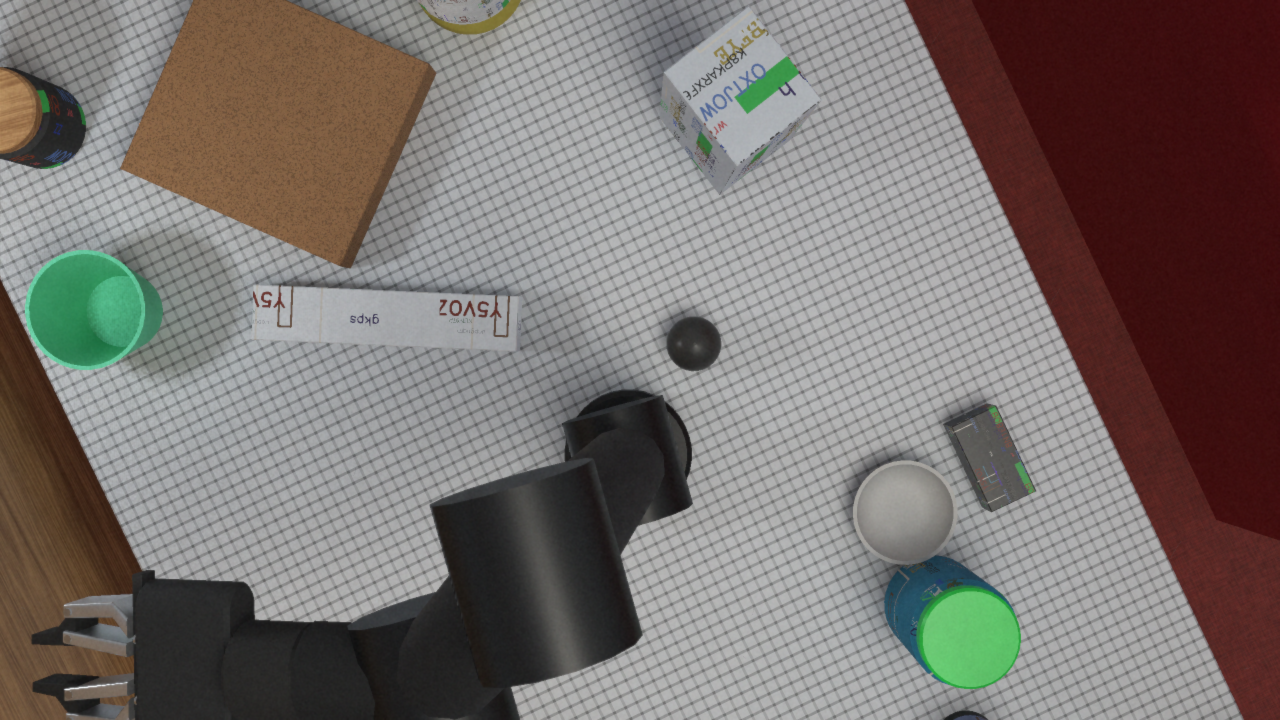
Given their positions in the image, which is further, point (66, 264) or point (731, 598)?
point (731, 598)

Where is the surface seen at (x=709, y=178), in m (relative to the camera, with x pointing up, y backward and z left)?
(0.141, -1.154, -0.054)

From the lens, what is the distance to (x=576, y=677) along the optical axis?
3.869 ft

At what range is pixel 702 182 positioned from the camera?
1172 mm

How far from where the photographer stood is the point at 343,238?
113.0cm

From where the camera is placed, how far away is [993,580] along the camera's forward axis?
3.865 ft

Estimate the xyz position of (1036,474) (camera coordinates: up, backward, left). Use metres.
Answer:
(-0.091, -1.176, -0.314)

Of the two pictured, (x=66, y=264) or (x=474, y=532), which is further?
(x=66, y=264)

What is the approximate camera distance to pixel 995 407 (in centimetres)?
114.2

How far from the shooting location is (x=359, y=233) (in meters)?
1.15

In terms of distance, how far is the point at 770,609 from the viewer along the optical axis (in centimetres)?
117.8

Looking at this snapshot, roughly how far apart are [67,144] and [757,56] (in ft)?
1.79

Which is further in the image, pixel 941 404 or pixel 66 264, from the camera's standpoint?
pixel 941 404

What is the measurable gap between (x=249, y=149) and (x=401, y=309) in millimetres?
166

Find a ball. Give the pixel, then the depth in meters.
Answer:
[693,343], 1.131 meters

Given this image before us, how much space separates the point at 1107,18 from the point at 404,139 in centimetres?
73.4

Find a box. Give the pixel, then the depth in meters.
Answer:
[386,318], 1.139 meters

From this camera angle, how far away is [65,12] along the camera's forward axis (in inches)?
46.01

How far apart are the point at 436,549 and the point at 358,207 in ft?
0.90
